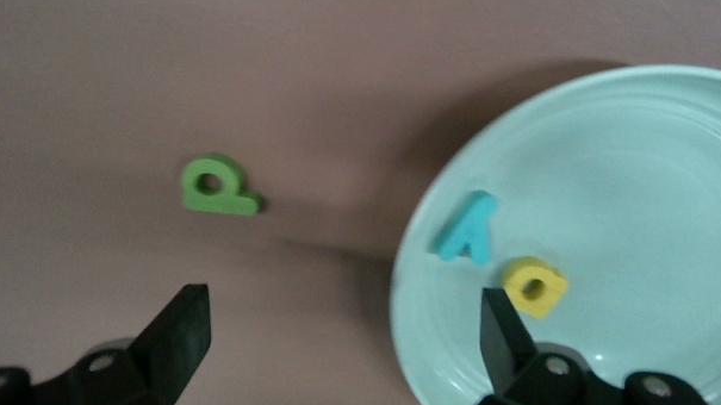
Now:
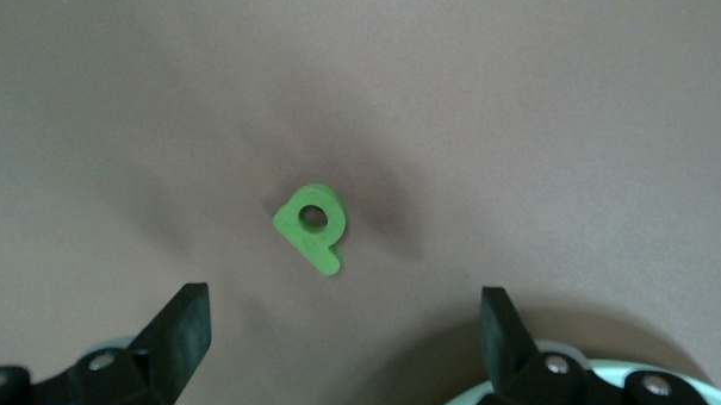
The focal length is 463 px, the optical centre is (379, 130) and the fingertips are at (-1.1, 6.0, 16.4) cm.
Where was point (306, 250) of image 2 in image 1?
[221, 207]
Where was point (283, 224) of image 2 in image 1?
[191, 202]
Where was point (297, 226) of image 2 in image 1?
[202, 197]
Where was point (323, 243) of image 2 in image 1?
[230, 195]
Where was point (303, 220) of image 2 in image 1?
[205, 189]
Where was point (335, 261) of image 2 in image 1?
[251, 201]
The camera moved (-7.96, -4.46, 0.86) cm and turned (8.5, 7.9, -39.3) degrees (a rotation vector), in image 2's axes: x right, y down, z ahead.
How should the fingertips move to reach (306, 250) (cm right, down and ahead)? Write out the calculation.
Same point in image 1: (221, 207)
Lens distortion: small
Without the rotation = (221, 207) rotated by (-8.5, -7.9, 39.3) degrees = (109, 130)
Parallax in x = 109 - 306 = -197 px
Pixels from centre = 109 - 379 = -270 px
Depth = (focal length * move right - pixels from centre * move ahead) / parallax = (463 * (-7.96) - (-270) * 0.86) / (-197) = (-3685.48 - (-232.2)) / (-197) = -3453.28 / (-197) = 17.5 cm
Right of the camera = (x - centre x) * depth / focal length = (306 - 379) * 17.5 / 463 = -2.8 cm
Down from the camera = (y - centre y) * depth / focal length = (250 - 130) * 17.5 / 463 = 4.5 cm
Offset = (right, down, depth) - fingertips = (-2.8, 4.5, 17.5) - (-1.1, 6.0, 16.4) = (-1.7, -1.5, 1.1) cm
Between the fingers? maybe
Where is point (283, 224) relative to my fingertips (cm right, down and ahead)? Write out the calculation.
Same point in image 1: (191, 202)
Lens distortion: small
Without the rotation = (191, 202) rotated by (-8.5, -7.9, 39.3) degrees = (86, 105)
Parallax in x = 86 - 283 = -197 px
Pixels from centre = 86 - 379 = -293 px
Depth = (focal length * move right - pixels from centre * move ahead) / parallax = (463 * (-7.96) - (-293) * 0.86) / (-197) = (-3685.48 - (-251.98)) / (-197) = -3433.5 / (-197) = 17.4 cm
Right of the camera = (x - centre x) * depth / focal length = (283 - 379) * 17.4 / 463 = -3.6 cm
Down from the camera = (y - centre y) * depth / focal length = (224 - 130) * 17.4 / 463 = 3.5 cm
Offset = (right, down, depth) - fingertips = (-3.6, 3.5, 17.4) - (-1.1, 6.0, 16.4) = (-2.5, -2.5, 1.0) cm
Between the fingers? no
